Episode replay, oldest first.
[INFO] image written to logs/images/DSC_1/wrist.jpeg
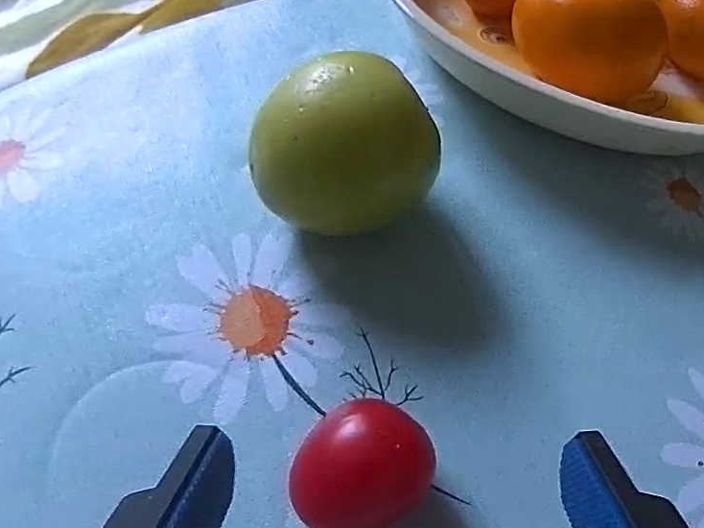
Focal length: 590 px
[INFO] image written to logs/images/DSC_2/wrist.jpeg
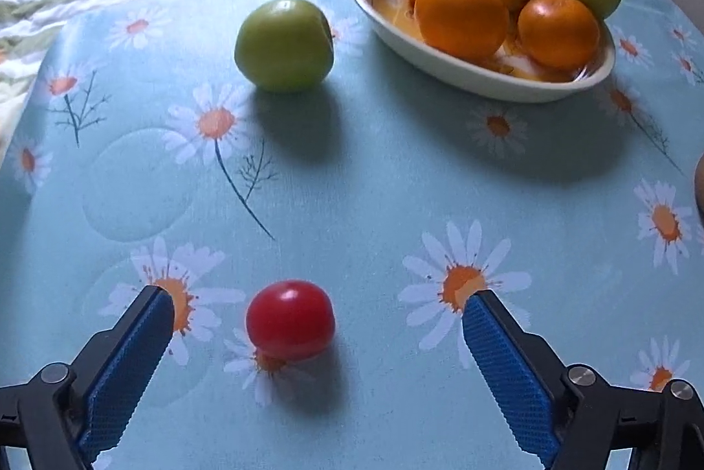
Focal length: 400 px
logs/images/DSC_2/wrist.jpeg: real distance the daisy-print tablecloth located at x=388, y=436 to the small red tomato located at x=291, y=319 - 6.3 cm.
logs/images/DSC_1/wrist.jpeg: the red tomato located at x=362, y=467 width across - 3.5 cm.
